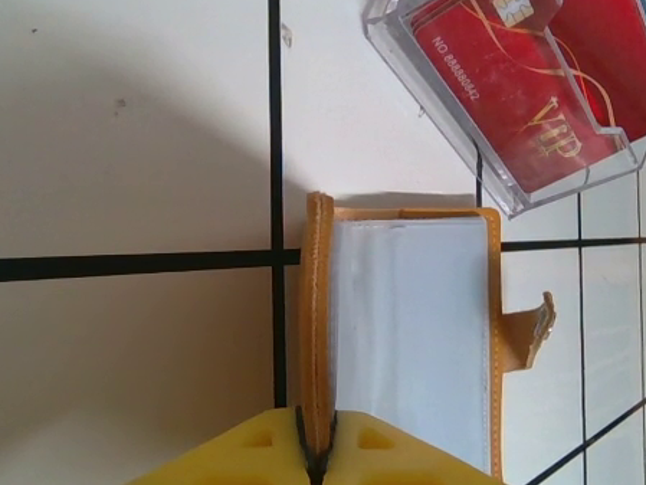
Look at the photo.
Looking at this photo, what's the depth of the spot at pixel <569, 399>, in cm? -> 27
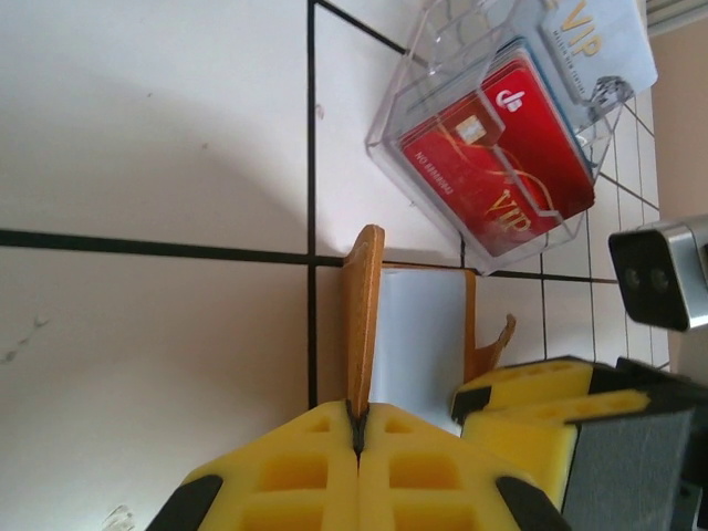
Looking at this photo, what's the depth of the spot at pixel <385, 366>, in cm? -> 17
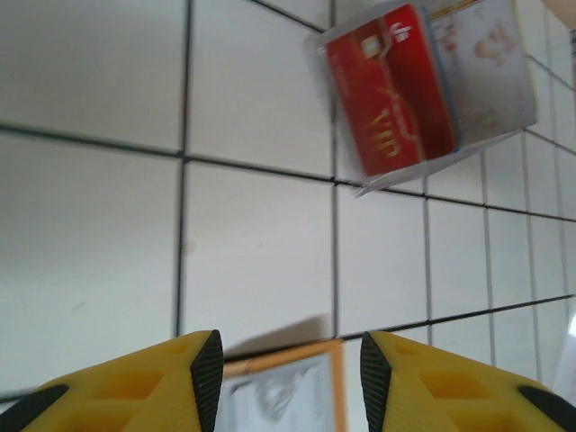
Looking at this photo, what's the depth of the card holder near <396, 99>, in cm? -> 21
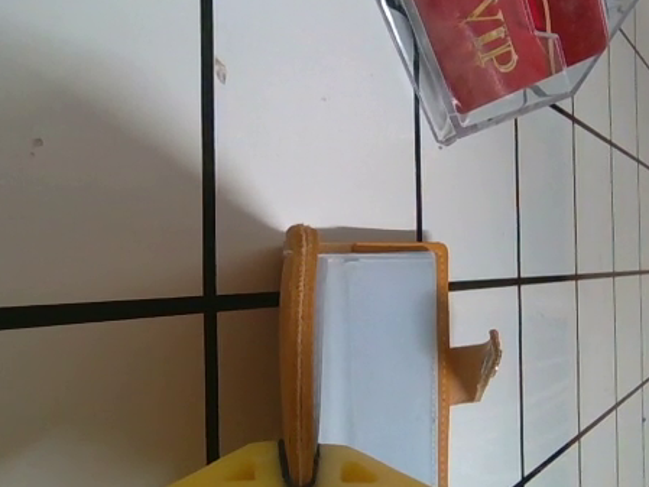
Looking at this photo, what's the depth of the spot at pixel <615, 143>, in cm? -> 46
